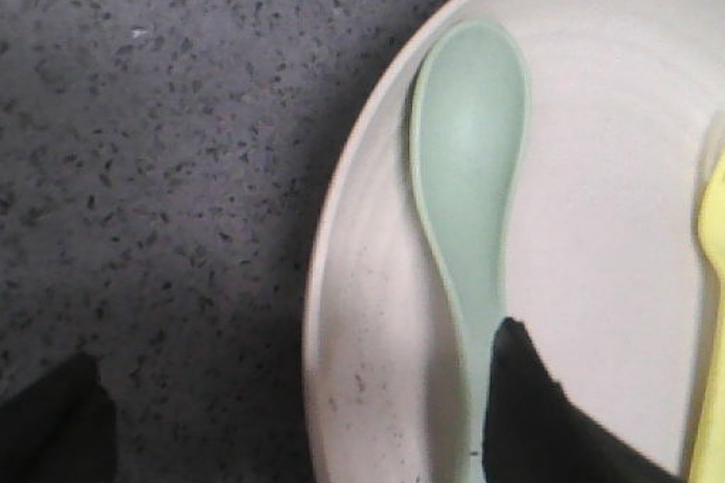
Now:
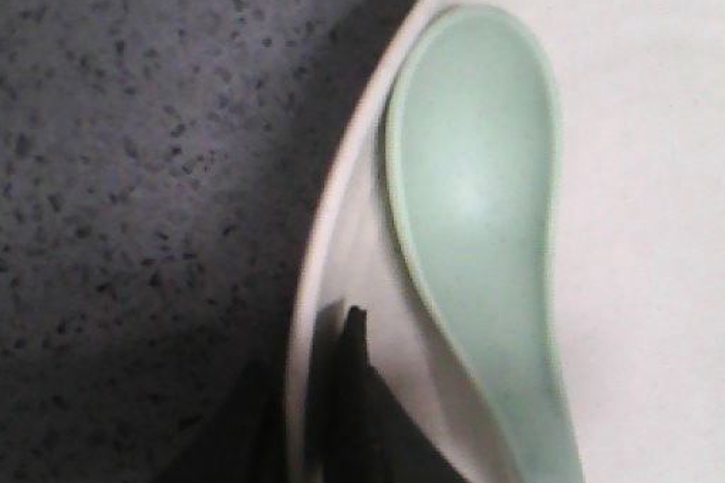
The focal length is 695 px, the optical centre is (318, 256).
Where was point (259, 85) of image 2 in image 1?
[338, 55]
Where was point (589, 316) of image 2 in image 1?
[534, 289]
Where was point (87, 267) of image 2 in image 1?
[203, 133]
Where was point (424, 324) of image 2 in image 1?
[416, 248]
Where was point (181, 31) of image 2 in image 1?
[296, 8]
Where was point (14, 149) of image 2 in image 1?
[178, 45]
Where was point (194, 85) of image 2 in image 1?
[297, 43]
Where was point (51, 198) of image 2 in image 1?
[193, 82]
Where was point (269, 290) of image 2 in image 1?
[315, 188]
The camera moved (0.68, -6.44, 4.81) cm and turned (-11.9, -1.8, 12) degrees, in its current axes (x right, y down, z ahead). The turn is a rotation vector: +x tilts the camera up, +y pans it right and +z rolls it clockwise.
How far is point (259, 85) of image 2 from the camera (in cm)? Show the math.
Match in image 1: (338, 55)
Lens distortion: small
Corrected for the turn = (338, 55) rotated by (11.9, 1.8, -12) degrees = (301, -115)
Shift in y = -115 - 85 = -200 px
Pixels from centre = -115 - 256 = -371 px
Depth = (focal length * move down - pixels from centre * move ahead) / shift = (695 * (-6.44) - (-371) * 4.81) / (-200) = (-4475.8 - (-1784.51)) / (-200) = -2691.29 / (-200) = 13.5 cm
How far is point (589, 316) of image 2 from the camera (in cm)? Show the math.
Match in image 1: (534, 289)
Lens distortion: small
Corrected for the turn = (534, 289) rotated by (11.9, 1.8, -12) degrees = (549, 95)
Shift in y = 95 - 316 = -221 px
Pixels from centre = 95 - 256 = -161 px
Depth = (focal length * move down - pixels from centre * move ahead) / shift = (695 * (-6.44) - (-161) * 4.81) / (-221) = (-4475.8 - (-774.41)) / (-221) = -3701.39 / (-221) = 16.7 cm
